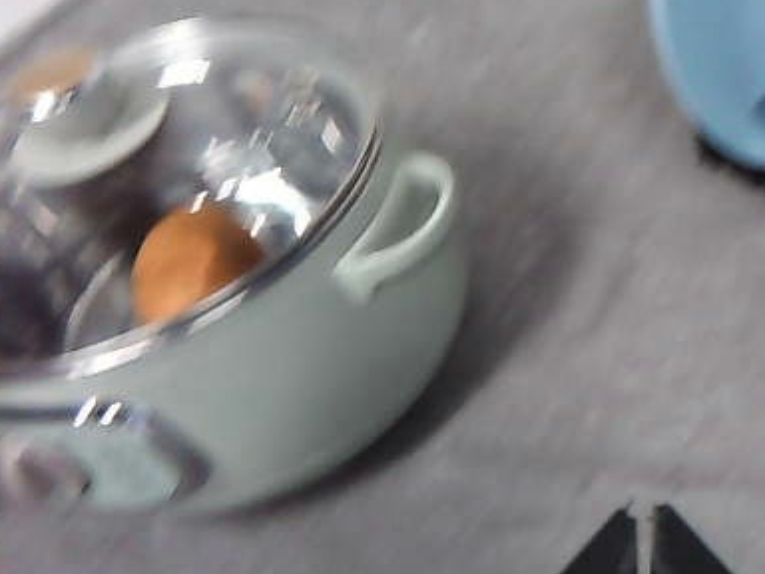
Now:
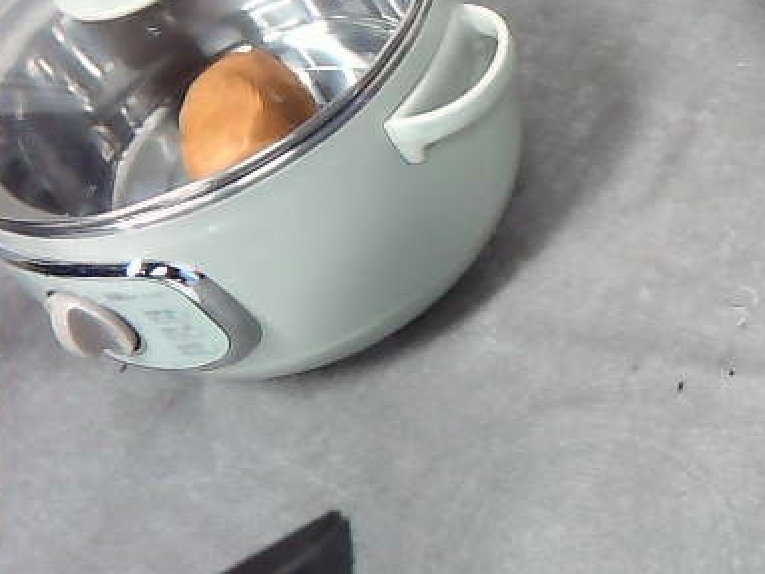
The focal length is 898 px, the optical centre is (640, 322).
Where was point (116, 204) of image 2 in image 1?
[69, 349]
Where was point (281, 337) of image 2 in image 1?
[231, 474]
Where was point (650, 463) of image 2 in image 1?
out of view
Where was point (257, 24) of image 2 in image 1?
[211, 178]
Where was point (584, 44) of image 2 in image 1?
[528, 187]
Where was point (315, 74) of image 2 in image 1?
[265, 225]
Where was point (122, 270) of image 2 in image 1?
[73, 413]
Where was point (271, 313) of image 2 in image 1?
[221, 451]
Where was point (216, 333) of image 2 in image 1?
[163, 473]
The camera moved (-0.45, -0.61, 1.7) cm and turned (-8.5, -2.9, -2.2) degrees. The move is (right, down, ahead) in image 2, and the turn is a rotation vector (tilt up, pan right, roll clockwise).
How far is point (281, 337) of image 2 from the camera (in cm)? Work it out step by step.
In image 1: (231, 474)
Lens distortion: small
Corrected for the turn = (231, 474) rotated by (8.5, 2.9, 2.2) degrees = (287, 323)
Shift in y = 323 − 337 = -14 px
Pixels from centre = 323 − 322 = 1 px
Depth = (focal length × move down − pixels from centre × move ahead) ÷ shift = (898 × (-0.61) − 1 × 1.7) ÷ (-14) = (-547.78 − 1.7) ÷ (-14) = -549.48 ÷ (-14) = 39.2 cm
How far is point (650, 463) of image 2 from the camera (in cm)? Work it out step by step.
In image 1: out of view, so can't triangulate
Estimated depth ≈ 39.2 cm
